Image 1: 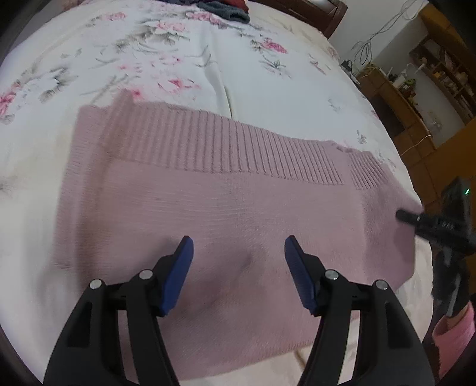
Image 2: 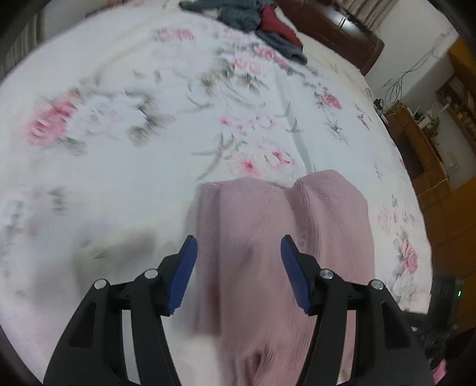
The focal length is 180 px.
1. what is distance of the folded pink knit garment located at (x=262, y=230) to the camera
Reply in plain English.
The folded pink knit garment located at (x=262, y=230) lies at roughly 16.5 cm from the camera.
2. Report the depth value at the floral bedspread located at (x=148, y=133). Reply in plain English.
From the lens, the floral bedspread located at (x=148, y=133) is about 20.4 cm away.
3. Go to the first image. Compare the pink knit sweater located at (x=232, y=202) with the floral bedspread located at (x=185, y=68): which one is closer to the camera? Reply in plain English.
Looking at the pink knit sweater located at (x=232, y=202) and the floral bedspread located at (x=185, y=68), the camera sits closer to the pink knit sweater.
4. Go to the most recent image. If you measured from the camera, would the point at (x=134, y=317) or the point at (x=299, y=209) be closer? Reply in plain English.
Of the point at (x=134, y=317) and the point at (x=299, y=209), the shallower in depth is the point at (x=134, y=317).
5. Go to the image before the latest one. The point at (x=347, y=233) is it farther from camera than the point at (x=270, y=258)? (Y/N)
Y
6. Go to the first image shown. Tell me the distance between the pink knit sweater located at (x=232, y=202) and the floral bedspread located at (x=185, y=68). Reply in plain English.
The vector from the pink knit sweater located at (x=232, y=202) to the floral bedspread located at (x=185, y=68) has a length of 23.4 cm.
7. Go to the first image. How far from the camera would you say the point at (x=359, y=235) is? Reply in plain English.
In camera coordinates, the point at (x=359, y=235) has a depth of 21.8 cm.
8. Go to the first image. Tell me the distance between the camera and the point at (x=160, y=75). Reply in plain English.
The distance from the camera to the point at (x=160, y=75) is 20.8 cm.
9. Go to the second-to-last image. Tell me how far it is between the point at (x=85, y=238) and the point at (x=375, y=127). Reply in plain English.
A straight line from the point at (x=85, y=238) to the point at (x=375, y=127) would be 78.4 cm long.
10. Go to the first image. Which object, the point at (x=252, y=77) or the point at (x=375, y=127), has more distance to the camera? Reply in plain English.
Between the point at (x=375, y=127) and the point at (x=252, y=77), the one that lies farther from the camera is the point at (x=375, y=127).
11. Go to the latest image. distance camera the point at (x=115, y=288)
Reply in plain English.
Measured from the camera, the point at (x=115, y=288) is 6.6 cm away.
